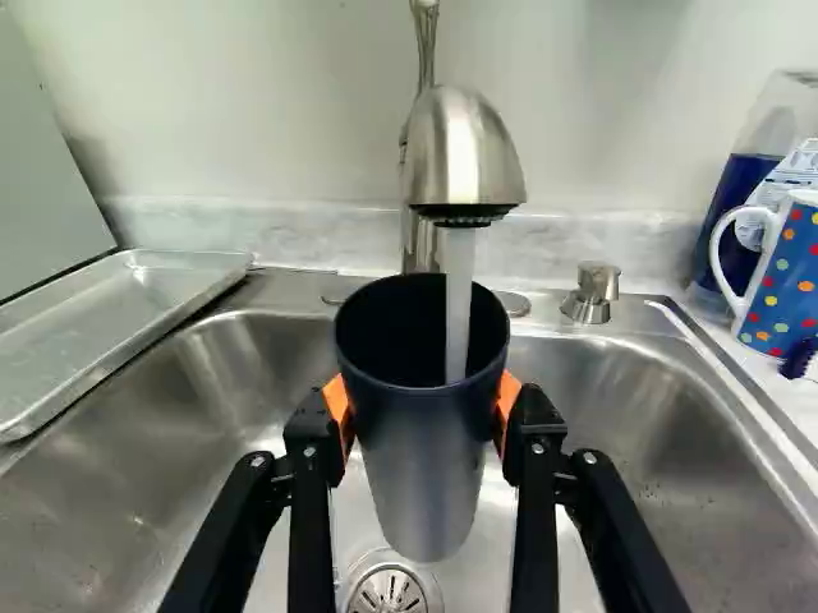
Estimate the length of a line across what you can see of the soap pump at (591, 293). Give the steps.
Actual span ≈ 6.7 cm
Endpoints: (581, 322), (603, 263)
Span in the image = √((603 - 581)² + (322 - 263)²) = 63 px
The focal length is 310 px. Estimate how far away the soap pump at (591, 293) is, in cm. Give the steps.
Distance from the camera = focal length · actual span / span in the image = 310 · 6.7 / 63 = 33.0 cm
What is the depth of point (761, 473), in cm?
20.3
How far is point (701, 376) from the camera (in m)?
0.272
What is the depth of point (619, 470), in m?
0.346
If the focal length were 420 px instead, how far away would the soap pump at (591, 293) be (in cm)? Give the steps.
Distance from the camera = focal length · actual span / span in the image = 420 · 6.7 / 63 = 44.7 cm
